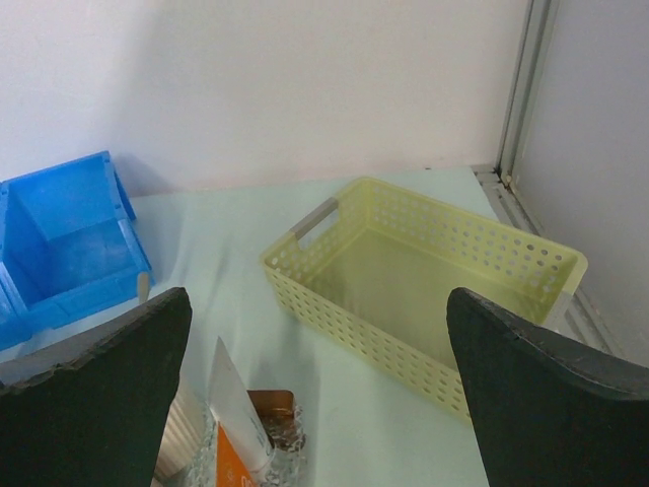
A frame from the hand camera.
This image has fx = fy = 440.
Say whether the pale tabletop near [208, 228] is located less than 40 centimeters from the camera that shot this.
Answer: no
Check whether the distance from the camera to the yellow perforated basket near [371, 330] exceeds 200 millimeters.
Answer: yes
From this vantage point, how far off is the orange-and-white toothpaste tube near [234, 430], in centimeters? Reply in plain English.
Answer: Measured from the camera, the orange-and-white toothpaste tube near [234, 430] is 27.9 centimeters away.
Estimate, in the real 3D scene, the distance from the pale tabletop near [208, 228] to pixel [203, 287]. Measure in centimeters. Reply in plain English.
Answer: Taking depth into account, the pale tabletop near [208, 228] and pixel [203, 287] are 12.3 centimeters apart.
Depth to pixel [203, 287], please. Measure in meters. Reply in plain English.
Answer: The camera sees pixel [203, 287] at a depth of 0.573 meters.
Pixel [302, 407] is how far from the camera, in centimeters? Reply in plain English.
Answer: From where the picture was taken, pixel [302, 407] is about 43.7 centimeters away.
